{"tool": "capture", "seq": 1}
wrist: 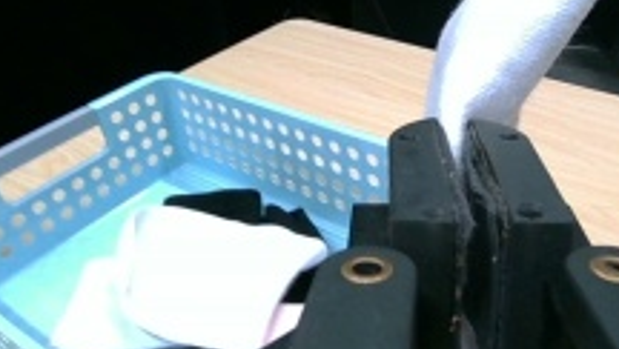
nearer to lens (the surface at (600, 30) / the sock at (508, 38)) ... The sock at (508, 38).
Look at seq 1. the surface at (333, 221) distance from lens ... 0.446 m.
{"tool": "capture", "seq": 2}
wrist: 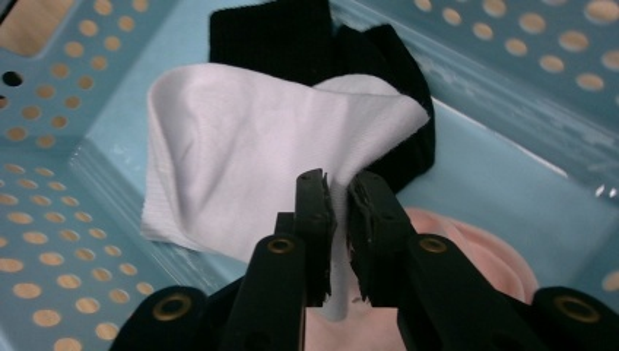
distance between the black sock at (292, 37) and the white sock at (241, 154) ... 0.071 m.
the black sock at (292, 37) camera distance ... 0.164 m.
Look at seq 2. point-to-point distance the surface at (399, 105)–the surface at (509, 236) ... 0.085 m.
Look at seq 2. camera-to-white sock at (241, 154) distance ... 0.137 m.
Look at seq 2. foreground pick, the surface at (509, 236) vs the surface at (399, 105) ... The surface at (399, 105).
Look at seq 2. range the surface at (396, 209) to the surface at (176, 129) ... 0.100 m.
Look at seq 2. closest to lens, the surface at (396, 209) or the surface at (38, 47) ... The surface at (396, 209).
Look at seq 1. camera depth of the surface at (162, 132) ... 0.511 m.
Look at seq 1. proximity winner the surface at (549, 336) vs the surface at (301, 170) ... The surface at (549, 336).
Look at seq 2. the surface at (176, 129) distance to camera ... 0.135 m.
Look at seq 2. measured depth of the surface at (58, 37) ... 0.174 m.
